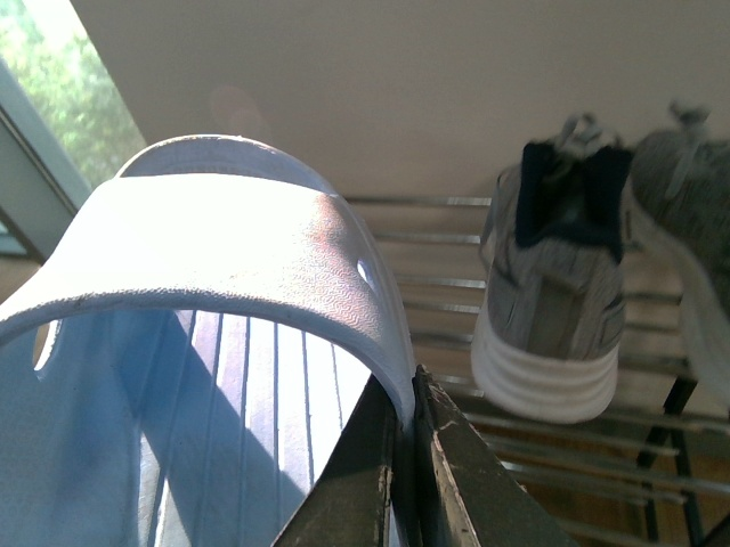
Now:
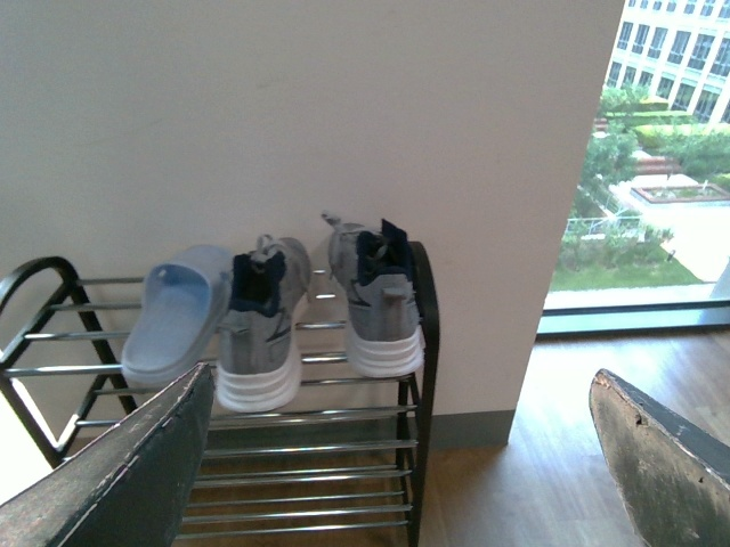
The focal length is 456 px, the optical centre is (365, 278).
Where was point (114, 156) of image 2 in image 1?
[203, 42]
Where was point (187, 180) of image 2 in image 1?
[290, 72]
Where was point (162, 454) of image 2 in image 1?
on the gripper
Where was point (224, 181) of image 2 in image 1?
[336, 72]
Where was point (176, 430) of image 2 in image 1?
on the gripper
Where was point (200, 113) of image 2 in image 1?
out of view
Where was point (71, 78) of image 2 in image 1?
out of view
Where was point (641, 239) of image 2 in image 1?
out of view
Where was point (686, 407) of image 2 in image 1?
out of view
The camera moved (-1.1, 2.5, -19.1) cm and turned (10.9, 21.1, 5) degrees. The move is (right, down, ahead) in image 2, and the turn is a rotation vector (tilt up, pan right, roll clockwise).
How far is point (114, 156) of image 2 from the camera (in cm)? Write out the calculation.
In image 1: (203, 42)
Lens distortion: small
With the camera's turn undone = (203, 42) rotated by (-10.9, -21.1, -5) degrees = (-22, 127)
Shift in x = -22 - 114 = -136 px
Pixels from centre = -22 - 365 = -387 px
Depth = (focal length * move right - pixels from centre * move ahead) / shift = (456 * (-1.1) - (-387) * (-19.1)) / (-136) = (-501.6 - 7391.7) / (-136) = -7893.3 / (-136) = 58.0 cm
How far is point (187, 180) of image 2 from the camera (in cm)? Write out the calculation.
In image 1: (290, 72)
Lens distortion: small
With the camera's turn undone = (290, 72) rotated by (-10.9, -21.1, -5) degrees = (93, 164)
Shift in x = 93 - 187 = -94 px
Pixels from centre = 93 - 365 = -272 px
Depth = (focal length * move right - pixels from centre * move ahead) / shift = (456 * (-1.1) - (-272) * (-19.1)) / (-94) = (-501.6 - 5195.2) / (-94) = -5696.8 / (-94) = 60.6 cm
